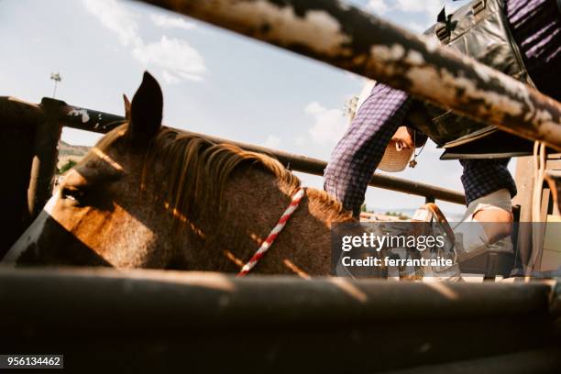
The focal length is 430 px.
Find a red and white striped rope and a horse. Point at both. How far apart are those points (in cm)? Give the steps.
Red and white striped rope: pixel (274, 232), depth ≈ 135.9 cm
Horse: pixel (177, 203), depth ≈ 129.9 cm
Difference in the image plane ≈ 30.7 cm
Depth difference = 135.9 - 129.9 = 6.0 cm
Distance = sqrt(difference in the image plane^2 + depth difference^2) = sqrt(30.7^2 + 6.0^2) = 31.3 cm
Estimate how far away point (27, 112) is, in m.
1.565
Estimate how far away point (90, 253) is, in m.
1.271
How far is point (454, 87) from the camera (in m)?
0.688
